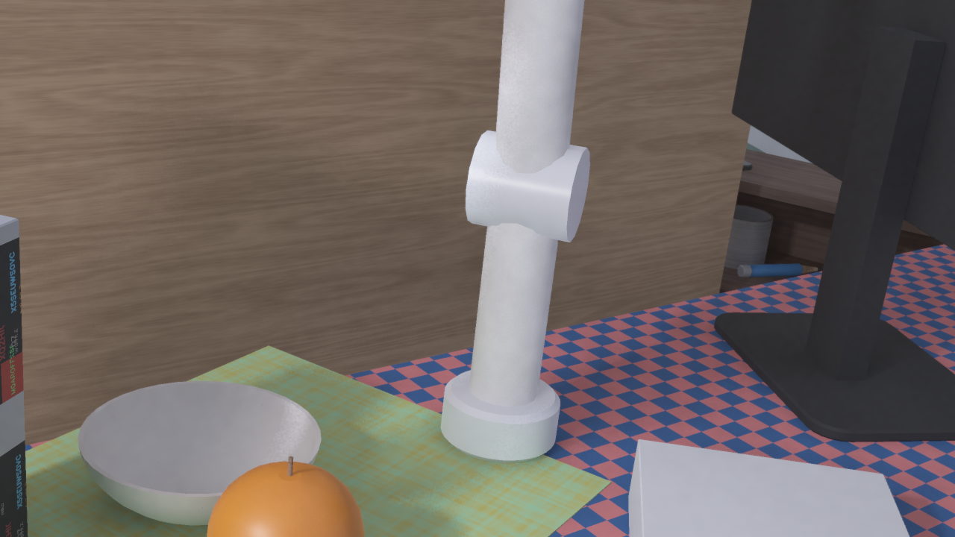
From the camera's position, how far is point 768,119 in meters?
1.138

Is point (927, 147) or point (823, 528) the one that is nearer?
point (823, 528)

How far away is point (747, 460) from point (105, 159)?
638 mm

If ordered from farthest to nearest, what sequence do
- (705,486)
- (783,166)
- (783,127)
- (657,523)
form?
(783,166) → (783,127) → (705,486) → (657,523)

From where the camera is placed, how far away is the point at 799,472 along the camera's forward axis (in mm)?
741

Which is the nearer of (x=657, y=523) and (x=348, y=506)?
(x=348, y=506)

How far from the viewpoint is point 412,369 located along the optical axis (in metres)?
0.920

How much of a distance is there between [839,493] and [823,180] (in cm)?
114.0

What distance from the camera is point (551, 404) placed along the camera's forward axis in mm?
809

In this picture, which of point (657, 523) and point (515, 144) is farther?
point (515, 144)

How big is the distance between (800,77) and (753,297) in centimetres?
21.0

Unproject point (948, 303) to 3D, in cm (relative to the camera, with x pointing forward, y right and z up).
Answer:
(118.8, 46.1, -3.4)

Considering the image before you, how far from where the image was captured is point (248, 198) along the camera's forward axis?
46.74 inches

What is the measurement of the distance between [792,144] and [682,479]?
473mm

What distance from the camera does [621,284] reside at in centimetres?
157.1

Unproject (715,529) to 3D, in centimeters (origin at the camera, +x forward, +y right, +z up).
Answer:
(67.0, 13.1, -14.4)

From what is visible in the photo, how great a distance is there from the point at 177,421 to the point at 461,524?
0.193m

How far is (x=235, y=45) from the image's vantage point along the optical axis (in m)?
1.123

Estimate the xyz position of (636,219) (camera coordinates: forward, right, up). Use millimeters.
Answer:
(1547, 203, 62)

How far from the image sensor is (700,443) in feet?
2.811

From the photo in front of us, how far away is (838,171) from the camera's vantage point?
3.326 ft

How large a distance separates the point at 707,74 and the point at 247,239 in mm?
654

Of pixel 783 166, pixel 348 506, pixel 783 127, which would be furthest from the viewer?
pixel 783 166
